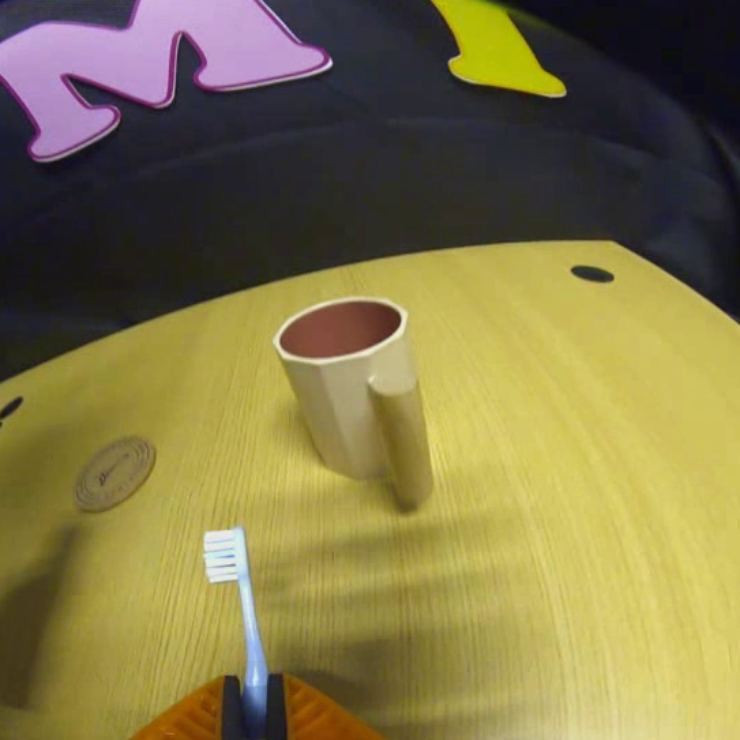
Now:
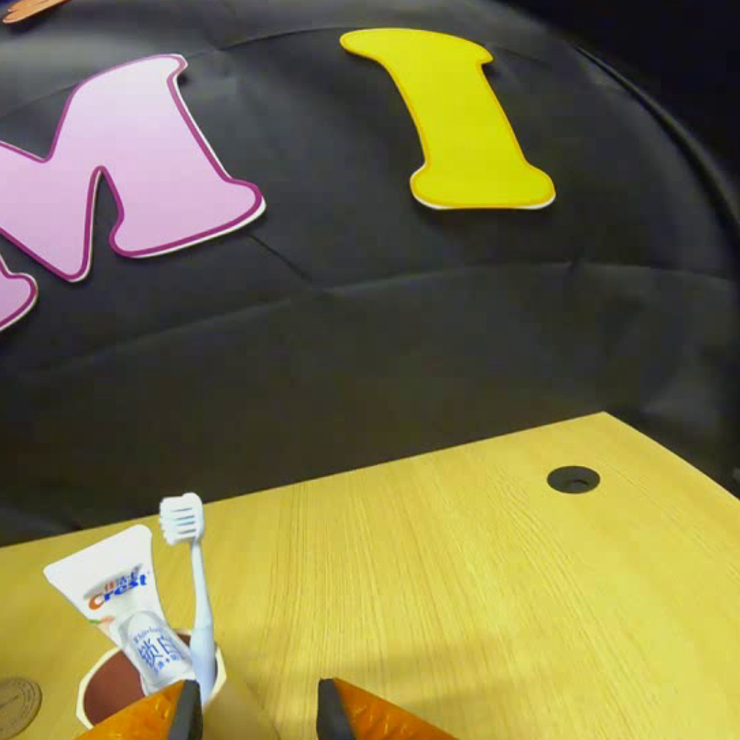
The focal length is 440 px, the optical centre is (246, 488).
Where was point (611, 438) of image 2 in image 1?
[621, 258]
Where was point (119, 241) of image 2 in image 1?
[202, 79]
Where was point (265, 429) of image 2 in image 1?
[326, 224]
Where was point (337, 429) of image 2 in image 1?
[388, 227]
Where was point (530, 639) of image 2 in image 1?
[573, 361]
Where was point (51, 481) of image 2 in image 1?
[116, 281]
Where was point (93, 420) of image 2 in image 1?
[166, 218]
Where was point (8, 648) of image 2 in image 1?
[98, 425]
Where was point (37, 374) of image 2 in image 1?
[113, 182]
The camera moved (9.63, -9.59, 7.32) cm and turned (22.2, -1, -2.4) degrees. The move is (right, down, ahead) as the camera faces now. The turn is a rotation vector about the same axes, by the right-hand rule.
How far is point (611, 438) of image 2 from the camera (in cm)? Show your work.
In image 1: (621, 258)
Lens distortion: too large to triangulate
Depth ≈ 33.9 cm
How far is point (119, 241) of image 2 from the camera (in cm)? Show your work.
In image 1: (202, 79)
Lens distortion: too large to triangulate
Depth ≈ 34.1 cm
